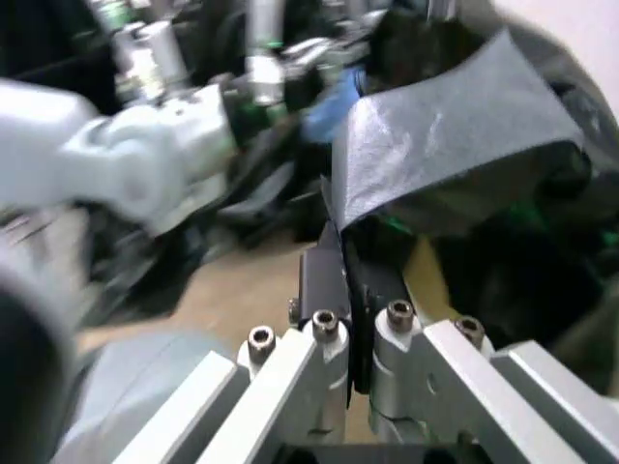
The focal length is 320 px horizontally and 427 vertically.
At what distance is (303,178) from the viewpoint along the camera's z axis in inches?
32.06

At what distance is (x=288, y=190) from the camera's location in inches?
31.76

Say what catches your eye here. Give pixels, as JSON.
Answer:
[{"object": "film", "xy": [446, 135]}]
